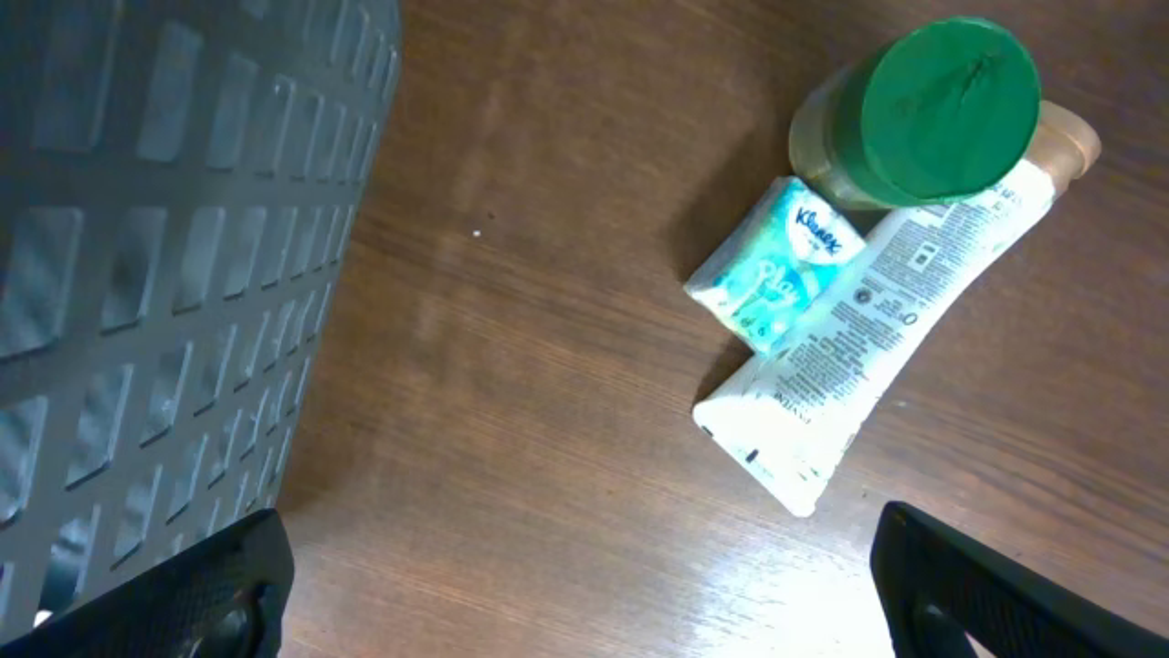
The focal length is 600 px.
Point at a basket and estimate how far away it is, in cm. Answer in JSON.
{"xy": [165, 275], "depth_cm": 13.1}
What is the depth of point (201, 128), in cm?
12.6
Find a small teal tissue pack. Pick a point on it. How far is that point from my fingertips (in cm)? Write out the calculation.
Where the fingertips would meet: pixel (580, 540), depth: about 9.5 cm
Small teal tissue pack: pixel (788, 271), depth: about 27.8 cm
Ahead = object depth - fingertip depth = 27.8 - 9.5 = 18.3 cm
Right of the fingertips: about 9.5 cm
Down from the fingertips: about -6.1 cm
Straight-line distance = sqrt(ahead^2 + right^2 + down^2) = sqrt(18.3^2 + 9.5^2 + (-6.1)^2) = 21.5 cm
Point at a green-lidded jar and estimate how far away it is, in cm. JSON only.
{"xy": [930, 101], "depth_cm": 21.6}
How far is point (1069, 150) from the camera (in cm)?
25.3
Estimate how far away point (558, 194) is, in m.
0.306
